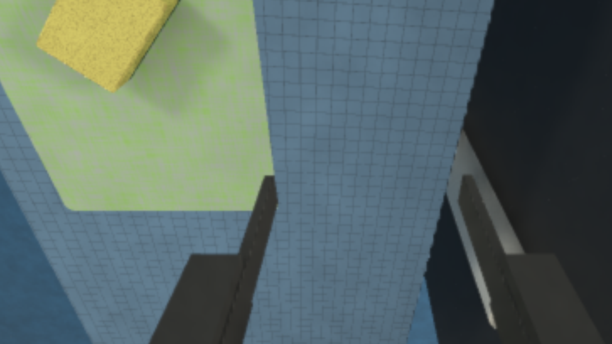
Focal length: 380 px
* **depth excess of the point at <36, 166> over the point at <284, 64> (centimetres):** 10.4
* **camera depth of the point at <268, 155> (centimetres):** 42.3
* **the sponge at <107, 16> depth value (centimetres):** 31.5
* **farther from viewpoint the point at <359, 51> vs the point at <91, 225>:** point at <91, 225>
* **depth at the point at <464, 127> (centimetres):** 88.0
